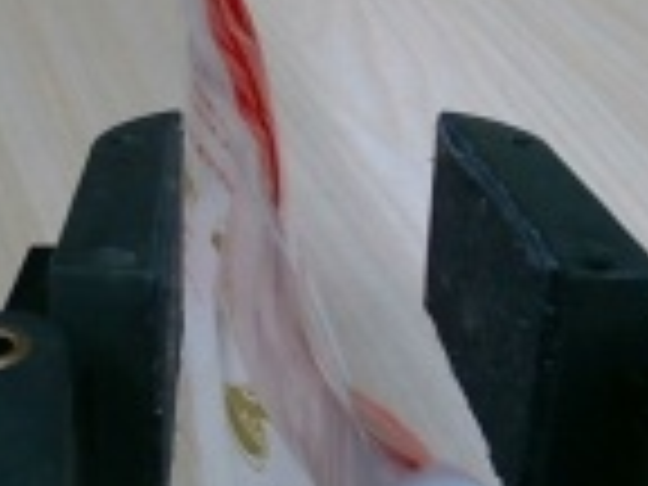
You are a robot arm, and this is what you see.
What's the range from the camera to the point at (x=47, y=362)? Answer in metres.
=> ~0.067 metres.
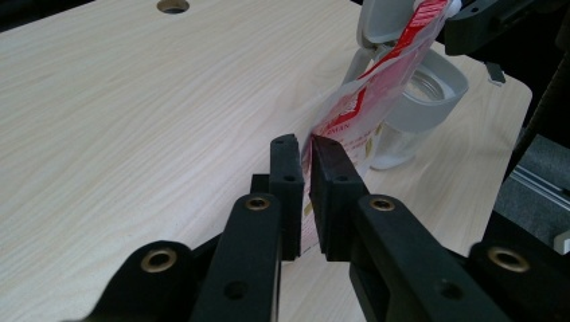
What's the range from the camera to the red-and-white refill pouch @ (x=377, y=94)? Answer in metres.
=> ~0.147 metres.
